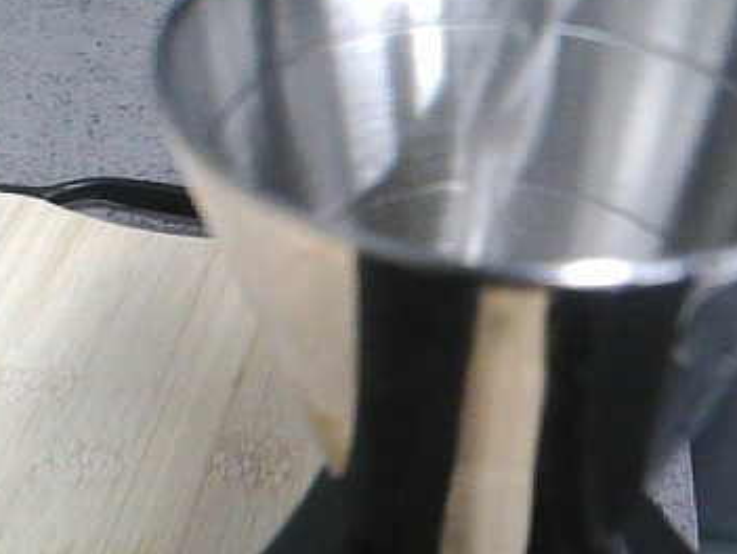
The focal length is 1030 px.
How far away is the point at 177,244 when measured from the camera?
1.064ft

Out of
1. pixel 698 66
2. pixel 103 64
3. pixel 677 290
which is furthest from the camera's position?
pixel 103 64

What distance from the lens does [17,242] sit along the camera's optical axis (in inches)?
12.59

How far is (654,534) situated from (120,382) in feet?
0.719

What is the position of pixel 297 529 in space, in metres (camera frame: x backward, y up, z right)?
(-0.088, -0.021, -0.006)

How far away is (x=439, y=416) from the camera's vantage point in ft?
0.223

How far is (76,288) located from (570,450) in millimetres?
256

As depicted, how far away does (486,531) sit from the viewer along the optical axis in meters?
0.078

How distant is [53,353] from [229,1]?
21.6 centimetres

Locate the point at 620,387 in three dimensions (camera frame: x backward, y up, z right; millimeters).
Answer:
(-65, -7, 16)

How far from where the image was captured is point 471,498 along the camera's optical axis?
7.5 cm

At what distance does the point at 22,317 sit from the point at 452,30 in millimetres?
221

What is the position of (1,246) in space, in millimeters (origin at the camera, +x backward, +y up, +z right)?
(-318, 9, -106)

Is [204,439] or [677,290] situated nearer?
[677,290]

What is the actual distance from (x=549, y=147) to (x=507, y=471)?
5.7 centimetres

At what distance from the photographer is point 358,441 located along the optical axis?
0.076 meters

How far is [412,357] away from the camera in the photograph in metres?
0.064

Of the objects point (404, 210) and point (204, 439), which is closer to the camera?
point (404, 210)

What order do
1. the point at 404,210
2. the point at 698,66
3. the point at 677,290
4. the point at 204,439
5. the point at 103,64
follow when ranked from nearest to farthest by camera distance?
the point at 677,290
the point at 698,66
the point at 404,210
the point at 204,439
the point at 103,64

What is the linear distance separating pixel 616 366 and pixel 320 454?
214 millimetres

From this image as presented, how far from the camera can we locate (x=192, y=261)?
1.048ft

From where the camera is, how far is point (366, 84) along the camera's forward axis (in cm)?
10.8

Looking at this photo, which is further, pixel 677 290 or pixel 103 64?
pixel 103 64
